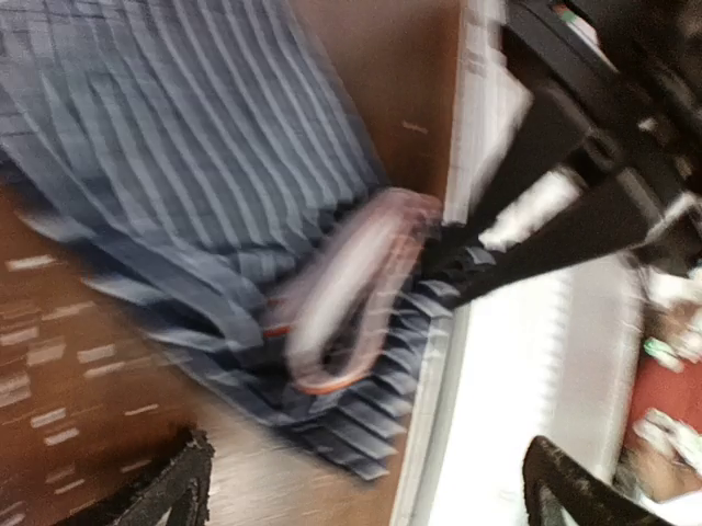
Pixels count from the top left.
**the spot at (387, 263) further from lens than the spot at (576, 236)
[1] No
[2] Yes**
2

**Is the spot at (310, 126) farther from the camera than the spot at (497, 506)?
[1] Yes
[2] No**
2

**Is the spot at (633, 215) located more distant from the camera compared to the spot at (416, 271)?
[1] No
[2] Yes**
1

**please estimate depth for the spot at (342, 79)
[1] 0.12 m
[2] 0.08 m
[3] 0.18 m**
1

**How long would a straight line from the spot at (576, 236) to the spot at (497, 506) be?
[1] 0.05 m
[2] 0.10 m
[3] 0.20 m**
3

